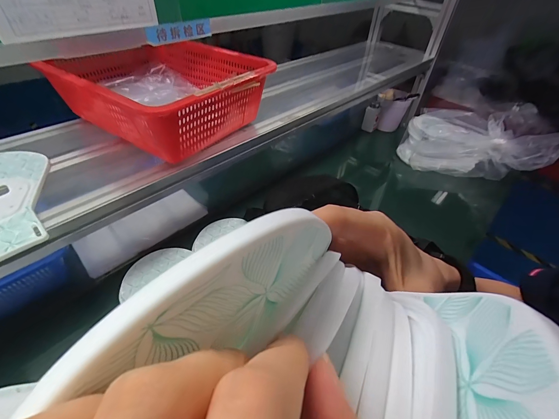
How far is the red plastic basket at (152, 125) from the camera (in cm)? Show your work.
Edge pixels: (51, 86), (276, 64)
Physical size ≈ 44.7 cm
Size in pixels = √((276 - 51)² + (86 - 64)²) = 226 px
Focal length ≈ 280 px
Depth = focal length · physical size / size in pixels = 280 · 44.7 / 226 = 55.4 cm
